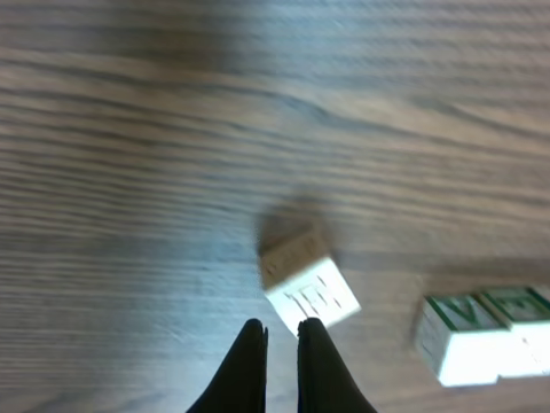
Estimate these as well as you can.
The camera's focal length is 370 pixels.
sensor-to-spot at pixel (59, 297) distance	0.169 metres
the spot at pixel (528, 57) to the spot at pixel (197, 341) straight line	0.197 metres
the spot at pixel (269, 64) distance from lens	0.142 metres
the spot at pixel (426, 374) compared to the spot at pixel (190, 247), nearer	the spot at pixel (190, 247)
farther from lens, the spot at pixel (197, 341) or the spot at pixel (528, 57)	the spot at pixel (197, 341)
the spot at pixel (276, 252) depth	0.167 metres
d(the spot at pixel (276, 252), the spot at pixel (269, 64))	0.079 metres
